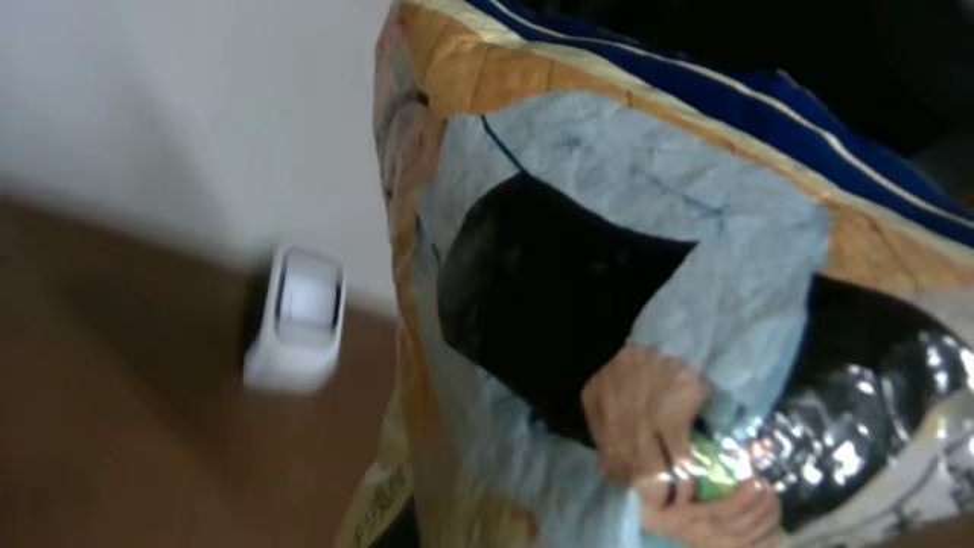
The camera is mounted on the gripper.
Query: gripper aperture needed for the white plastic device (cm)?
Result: approximately 8.6 centimeters
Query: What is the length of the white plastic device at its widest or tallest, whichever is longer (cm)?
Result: approximately 15.6 centimeters
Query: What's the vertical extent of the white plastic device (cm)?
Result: approximately 8.6 centimeters
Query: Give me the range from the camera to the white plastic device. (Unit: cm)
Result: approximately 50.7 centimeters
